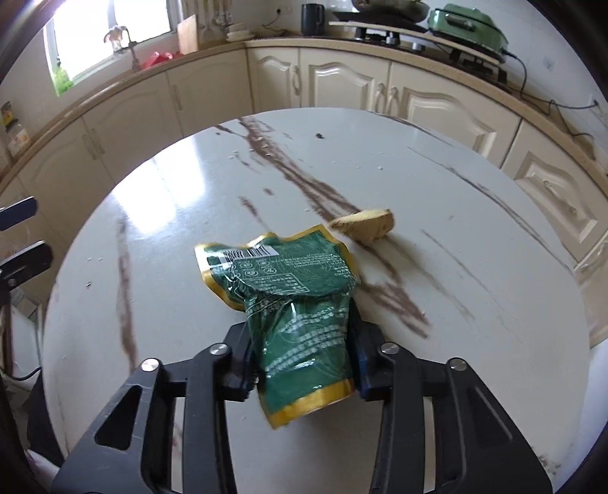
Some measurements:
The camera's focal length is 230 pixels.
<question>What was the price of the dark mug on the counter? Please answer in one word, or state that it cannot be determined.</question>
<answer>Unknown</answer>
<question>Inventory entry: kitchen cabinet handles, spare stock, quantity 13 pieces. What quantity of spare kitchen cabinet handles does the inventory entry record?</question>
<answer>13 pieces</answer>
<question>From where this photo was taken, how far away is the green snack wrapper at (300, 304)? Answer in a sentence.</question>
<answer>Its depth is about 8.7 cm.</answer>
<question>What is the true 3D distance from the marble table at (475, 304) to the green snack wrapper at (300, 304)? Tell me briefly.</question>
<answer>About 11.7 cm.</answer>
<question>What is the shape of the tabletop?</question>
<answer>The tabletop is round.</answer>
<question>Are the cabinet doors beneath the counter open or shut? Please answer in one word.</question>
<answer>Shut</answer>
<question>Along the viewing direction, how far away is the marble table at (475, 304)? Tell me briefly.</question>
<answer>Looks like 11.8 cm.</answer>
